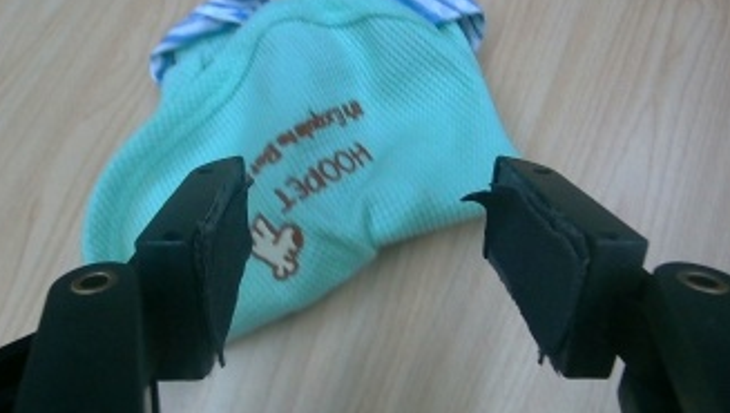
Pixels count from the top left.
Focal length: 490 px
[request] The spot at pixel x=588, y=186 closer than 8 centimetres to the lens? (Y/N)
[reply] N
[request] depth check: the spot at pixel x=603, y=286 vs the spot at pixel x=260, y=324, which is farther
[reply] The spot at pixel x=260, y=324
[request] how far away is the turquoise garment at pixel x=331, y=168 from the camera in this shot
Don't use digits.
[reply] Seventeen centimetres
[request] Give the depth of the spot at pixel x=277, y=114 relative to the camera. Don't use digits.
[reply] Seventeen centimetres
[request] Range to the spot at pixel x=157, y=282? Don't use digits.
[reply] Eight centimetres
[request] How far away from the viewer does the spot at pixel x=94, y=23 sit? Don't use digits.
[reply] Twenty-four centimetres
